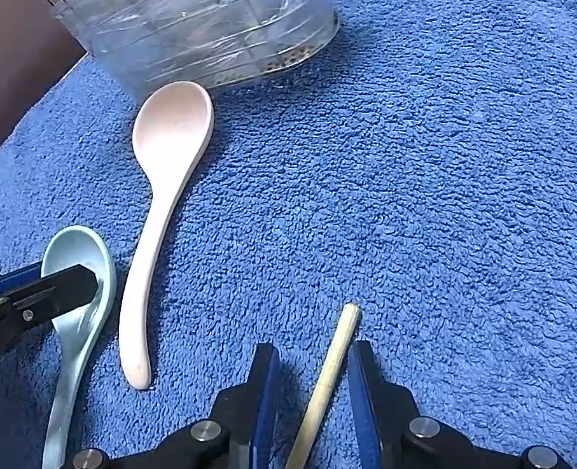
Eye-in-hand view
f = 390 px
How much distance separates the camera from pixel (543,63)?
15.2 centimetres.
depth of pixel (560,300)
10.5 centimetres.
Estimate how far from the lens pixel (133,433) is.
13.7 centimetres.
